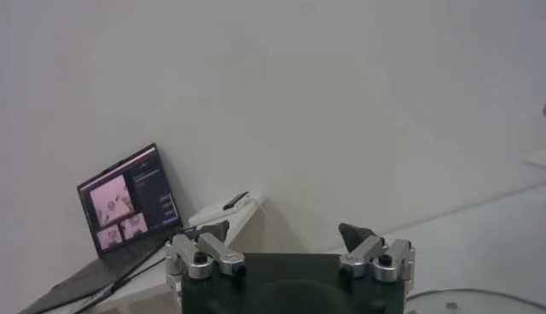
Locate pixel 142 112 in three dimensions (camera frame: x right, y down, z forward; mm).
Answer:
(-375, -130, 791)

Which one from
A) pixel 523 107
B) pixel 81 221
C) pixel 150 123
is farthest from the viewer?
pixel 81 221

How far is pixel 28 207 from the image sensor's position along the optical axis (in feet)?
3.308

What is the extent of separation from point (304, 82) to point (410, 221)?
1.323ft

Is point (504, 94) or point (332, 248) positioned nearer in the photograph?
point (504, 94)

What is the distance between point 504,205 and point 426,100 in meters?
0.257

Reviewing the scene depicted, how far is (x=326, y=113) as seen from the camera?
0.648 meters

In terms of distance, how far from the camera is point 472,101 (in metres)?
0.561

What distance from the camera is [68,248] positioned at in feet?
3.263

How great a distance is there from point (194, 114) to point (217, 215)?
0.273 metres

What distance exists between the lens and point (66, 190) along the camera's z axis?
939 millimetres

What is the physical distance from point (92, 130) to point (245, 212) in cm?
58.5

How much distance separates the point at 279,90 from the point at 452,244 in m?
0.480

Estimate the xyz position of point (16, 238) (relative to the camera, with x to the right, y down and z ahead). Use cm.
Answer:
(-98.9, 30.7, 106.6)

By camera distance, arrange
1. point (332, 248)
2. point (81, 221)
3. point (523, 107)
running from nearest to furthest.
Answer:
point (523, 107) < point (332, 248) < point (81, 221)

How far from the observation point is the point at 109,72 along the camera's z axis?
2.614ft

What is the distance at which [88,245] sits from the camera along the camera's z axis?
96.2 cm

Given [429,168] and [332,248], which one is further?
[332,248]

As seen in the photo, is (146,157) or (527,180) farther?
(146,157)

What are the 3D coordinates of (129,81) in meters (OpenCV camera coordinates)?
(-0.408, -0.216, 0.784)

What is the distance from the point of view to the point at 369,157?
640 millimetres

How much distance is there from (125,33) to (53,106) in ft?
1.200

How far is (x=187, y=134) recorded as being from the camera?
763mm
